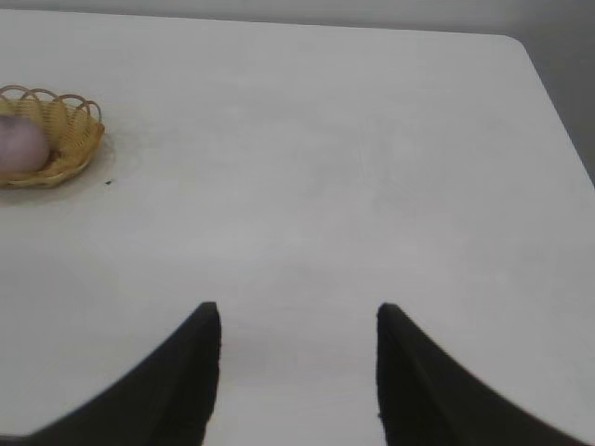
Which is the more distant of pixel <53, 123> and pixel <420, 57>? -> pixel <420, 57>
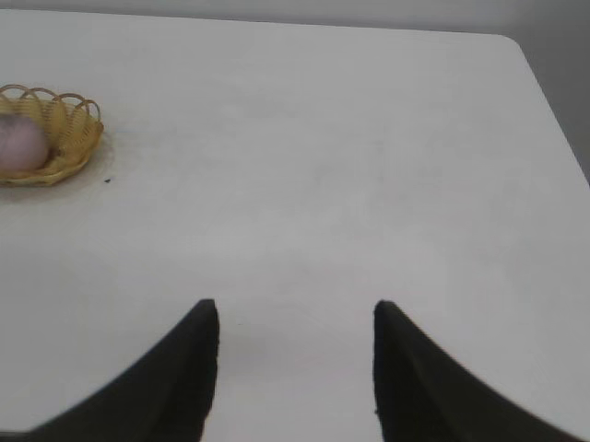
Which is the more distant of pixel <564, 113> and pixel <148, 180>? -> pixel <564, 113>
